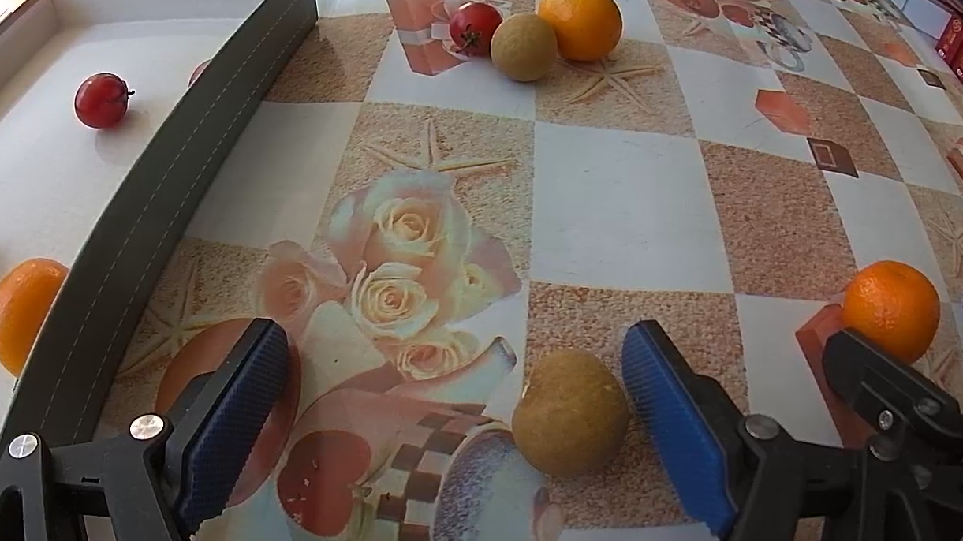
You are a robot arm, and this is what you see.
**With respect to the tomato near (100,103), is the tan round fruit near (525,43) on the right or the left as seen in the photo?**
Right.

**For the tan round fruit near (525,43) to end up at the tray near (65,36), does it shift right or left?**
Left.

**From what you can see, is the tan round fruit near (525,43) too wide to fit between fingers opened to 14mm? Reply YES or NO.**
YES.

